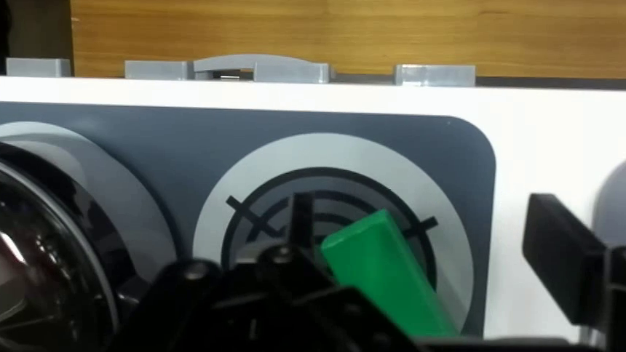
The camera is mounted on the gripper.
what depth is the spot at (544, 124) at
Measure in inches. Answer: 7.6 in
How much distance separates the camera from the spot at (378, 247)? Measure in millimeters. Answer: 201 mm
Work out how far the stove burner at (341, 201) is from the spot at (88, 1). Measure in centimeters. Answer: 70.3 cm
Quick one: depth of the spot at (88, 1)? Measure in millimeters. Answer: 775 mm
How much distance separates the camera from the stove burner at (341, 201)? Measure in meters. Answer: 0.217 m
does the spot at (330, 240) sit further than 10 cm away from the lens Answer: yes
